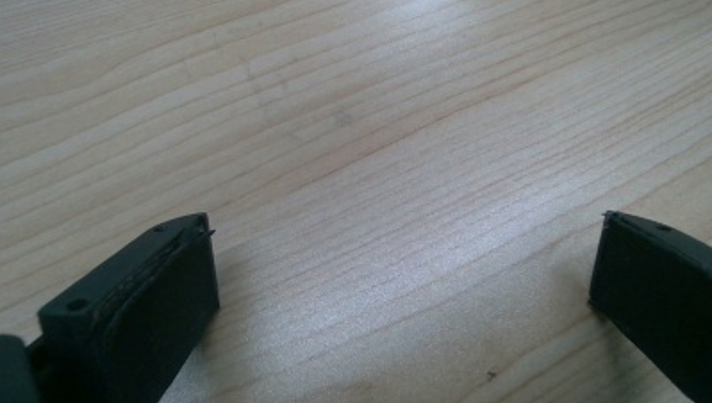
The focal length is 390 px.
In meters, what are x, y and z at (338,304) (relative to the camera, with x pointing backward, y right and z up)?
(-0.097, -0.004, -0.026)

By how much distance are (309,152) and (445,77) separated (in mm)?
53

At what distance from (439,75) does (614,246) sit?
7.7 cm

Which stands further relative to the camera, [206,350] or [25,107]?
[25,107]

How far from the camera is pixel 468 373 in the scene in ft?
0.29

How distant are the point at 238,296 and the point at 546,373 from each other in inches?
3.00

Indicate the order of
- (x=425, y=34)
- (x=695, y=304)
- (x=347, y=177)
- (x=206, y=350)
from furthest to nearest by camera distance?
(x=425, y=34), (x=347, y=177), (x=206, y=350), (x=695, y=304)

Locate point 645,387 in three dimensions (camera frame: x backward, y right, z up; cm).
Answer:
(-8.6, 6.6, -4.2)

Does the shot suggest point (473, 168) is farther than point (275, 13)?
No

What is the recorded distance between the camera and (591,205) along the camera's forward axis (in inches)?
4.19

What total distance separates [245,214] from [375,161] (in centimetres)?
4.0

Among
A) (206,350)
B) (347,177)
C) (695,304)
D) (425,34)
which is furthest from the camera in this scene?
(425,34)

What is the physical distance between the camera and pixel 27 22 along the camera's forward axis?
0.478ft

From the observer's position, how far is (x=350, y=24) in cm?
14.2

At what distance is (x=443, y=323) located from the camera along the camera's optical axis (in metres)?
0.09

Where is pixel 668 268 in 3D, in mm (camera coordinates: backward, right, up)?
(-66, 55, -12)

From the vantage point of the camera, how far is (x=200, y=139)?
12.0 cm

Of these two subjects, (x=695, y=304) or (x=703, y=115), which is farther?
(x=703, y=115)

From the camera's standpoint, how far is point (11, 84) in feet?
0.43

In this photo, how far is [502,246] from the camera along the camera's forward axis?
0.10 meters

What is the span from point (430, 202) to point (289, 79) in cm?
6.3

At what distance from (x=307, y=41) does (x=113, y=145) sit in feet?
0.24

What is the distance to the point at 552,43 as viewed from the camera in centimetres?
13.5
